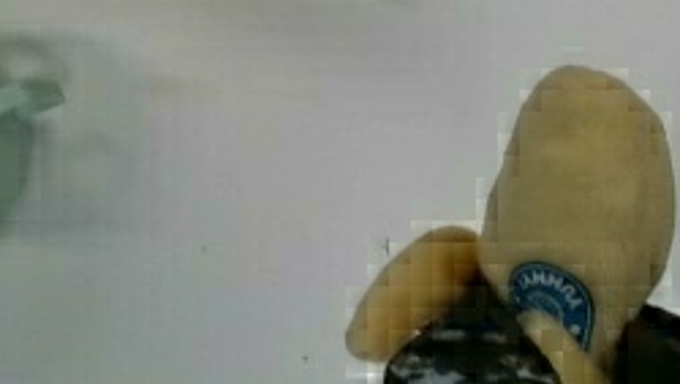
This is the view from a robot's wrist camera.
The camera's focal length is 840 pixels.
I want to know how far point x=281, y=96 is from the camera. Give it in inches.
Estimated at 19.1in.

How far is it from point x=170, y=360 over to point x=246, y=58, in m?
About 0.179m, straight-line.

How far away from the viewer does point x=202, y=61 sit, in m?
Its depth is about 0.485m.

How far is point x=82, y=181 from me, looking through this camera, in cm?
Looks like 49.6cm.

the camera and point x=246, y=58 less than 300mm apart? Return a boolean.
False

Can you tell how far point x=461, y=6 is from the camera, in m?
Close to 0.471m.

